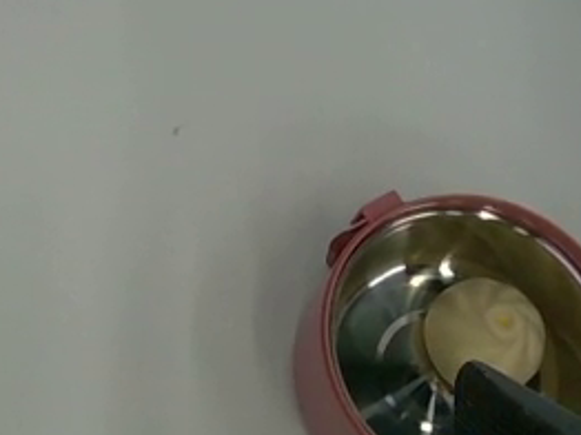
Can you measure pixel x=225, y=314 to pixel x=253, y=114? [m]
about 0.119m
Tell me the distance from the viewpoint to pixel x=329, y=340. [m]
about 0.382m
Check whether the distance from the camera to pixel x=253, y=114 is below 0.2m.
nope
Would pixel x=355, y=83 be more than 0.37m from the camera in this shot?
yep
